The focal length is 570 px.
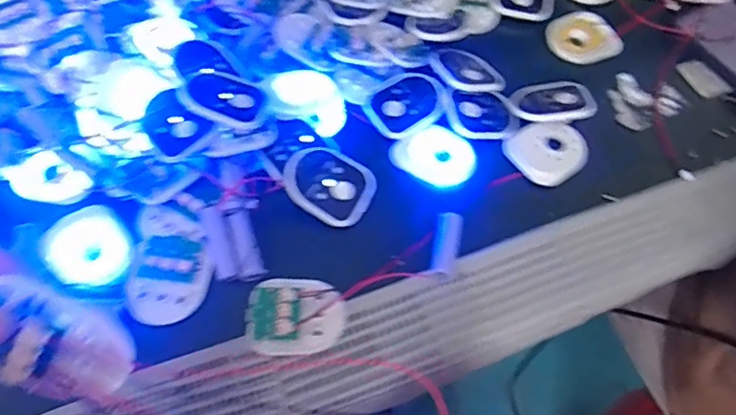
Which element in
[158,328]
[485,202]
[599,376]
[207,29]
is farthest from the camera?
[599,376]

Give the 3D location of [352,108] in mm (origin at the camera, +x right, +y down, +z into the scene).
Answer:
(-12, -76, 441)

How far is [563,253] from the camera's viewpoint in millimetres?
391

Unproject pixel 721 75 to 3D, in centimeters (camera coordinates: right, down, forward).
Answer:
(30.0, -11.2, 48.5)

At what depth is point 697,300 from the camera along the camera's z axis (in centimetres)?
49.0

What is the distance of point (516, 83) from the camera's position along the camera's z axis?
0.47 meters

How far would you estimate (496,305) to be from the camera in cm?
36.9

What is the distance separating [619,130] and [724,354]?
0.650 feet

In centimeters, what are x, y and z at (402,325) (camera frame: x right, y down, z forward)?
(2.2, 7.5, 36.1)

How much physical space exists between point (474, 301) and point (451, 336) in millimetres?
28

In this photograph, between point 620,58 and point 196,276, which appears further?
point 620,58

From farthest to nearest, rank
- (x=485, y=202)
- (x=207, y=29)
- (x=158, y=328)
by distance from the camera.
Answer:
(x=207, y=29) → (x=485, y=202) → (x=158, y=328)

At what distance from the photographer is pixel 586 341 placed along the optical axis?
988 mm

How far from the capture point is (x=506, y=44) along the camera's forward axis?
1.613 feet

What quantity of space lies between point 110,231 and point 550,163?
31.3 cm

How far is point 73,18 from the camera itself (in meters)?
0.44

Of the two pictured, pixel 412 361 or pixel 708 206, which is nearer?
pixel 412 361

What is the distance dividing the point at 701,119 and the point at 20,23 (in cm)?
55.8

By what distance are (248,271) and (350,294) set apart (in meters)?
0.07

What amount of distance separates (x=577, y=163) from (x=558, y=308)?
11.8cm

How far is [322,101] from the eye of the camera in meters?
0.43

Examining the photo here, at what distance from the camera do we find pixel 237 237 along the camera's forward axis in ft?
1.23

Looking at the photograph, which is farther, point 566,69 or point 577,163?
point 566,69
